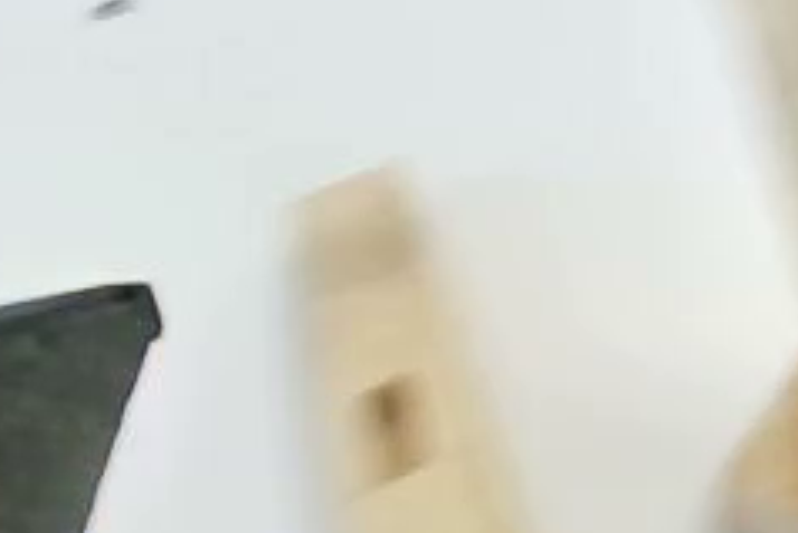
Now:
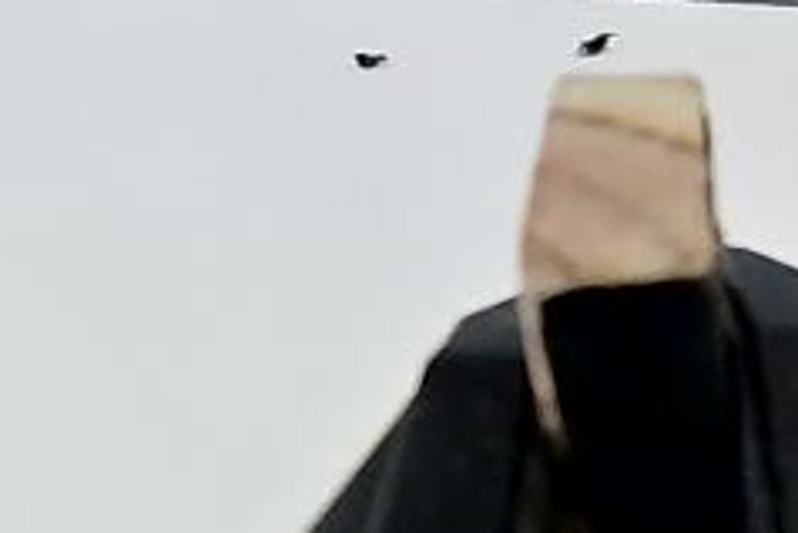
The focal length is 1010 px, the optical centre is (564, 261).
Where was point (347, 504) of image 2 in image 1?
on the gripper
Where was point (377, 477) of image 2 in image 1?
on the gripper
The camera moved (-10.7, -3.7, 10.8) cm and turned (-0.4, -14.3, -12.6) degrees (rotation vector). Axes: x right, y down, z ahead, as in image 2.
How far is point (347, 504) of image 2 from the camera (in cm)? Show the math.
Same point in image 1: it moves with the camera, so can't triangulate
Depth by eye ≈ 6.7 cm
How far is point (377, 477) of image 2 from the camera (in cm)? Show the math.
Same point in image 1: it moves with the camera, so can't triangulate
Depth by eye ≈ 6.8 cm
